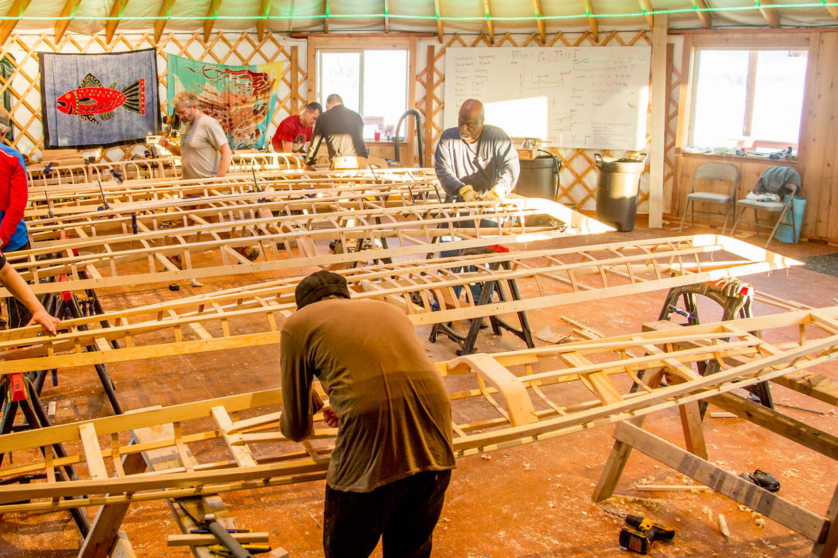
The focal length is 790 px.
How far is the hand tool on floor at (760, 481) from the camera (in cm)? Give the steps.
Opposite edges: (739, 473), (779, 490)
Actual size ≈ 17.4 cm
Size in the image = √((779 − 739)² + (490 − 473)²) = 43 px
Depth = focal length × actual size / size in the image = 790 × 17.4 / 43 = 319.7 cm
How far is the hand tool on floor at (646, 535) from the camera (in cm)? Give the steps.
Opposite edges: (624, 518), (675, 533)
Actual size ≈ 19.2 cm
Size in the image = √((675 − 624)² + (533 − 518)²) = 53 px
Depth = focal length × actual size / size in the image = 790 × 19.2 / 53 = 286.2 cm
